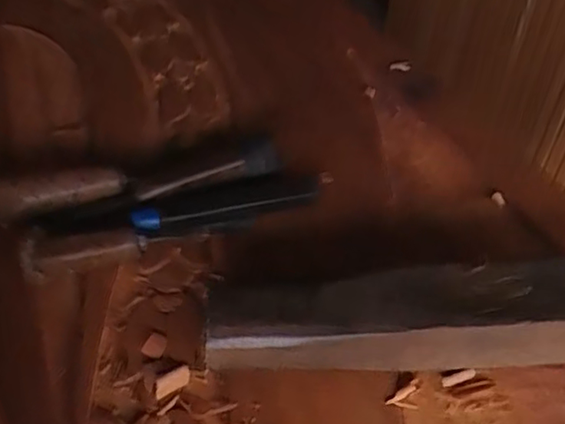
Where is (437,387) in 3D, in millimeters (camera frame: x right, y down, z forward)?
(96, 109, 375)

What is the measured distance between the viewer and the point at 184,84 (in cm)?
62.4

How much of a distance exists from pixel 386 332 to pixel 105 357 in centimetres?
19.5

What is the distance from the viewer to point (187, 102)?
601 mm

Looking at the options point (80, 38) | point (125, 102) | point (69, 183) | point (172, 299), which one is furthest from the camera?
point (80, 38)

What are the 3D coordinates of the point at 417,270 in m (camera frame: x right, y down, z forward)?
(0.088, 0.038, 0.393)

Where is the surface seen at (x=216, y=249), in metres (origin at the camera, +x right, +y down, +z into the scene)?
(-0.051, 0.029, 0.471)

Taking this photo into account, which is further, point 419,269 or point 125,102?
point 125,102

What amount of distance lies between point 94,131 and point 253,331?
12.42 inches

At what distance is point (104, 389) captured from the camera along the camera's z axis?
0.402 metres

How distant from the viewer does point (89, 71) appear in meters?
0.657

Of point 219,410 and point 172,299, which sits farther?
point 172,299

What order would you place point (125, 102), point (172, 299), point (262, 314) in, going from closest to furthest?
point (262, 314)
point (172, 299)
point (125, 102)

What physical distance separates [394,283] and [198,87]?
0.331 m

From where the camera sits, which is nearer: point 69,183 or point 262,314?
point 262,314

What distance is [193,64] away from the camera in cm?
64.6

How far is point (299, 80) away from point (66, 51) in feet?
0.882

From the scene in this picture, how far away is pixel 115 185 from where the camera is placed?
507 mm

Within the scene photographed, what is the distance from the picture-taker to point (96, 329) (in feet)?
1.444

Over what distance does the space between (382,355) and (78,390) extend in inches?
7.95

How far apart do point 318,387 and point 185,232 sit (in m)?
0.167

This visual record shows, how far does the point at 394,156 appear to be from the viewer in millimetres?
533

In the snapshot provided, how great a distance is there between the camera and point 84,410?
0.393 meters
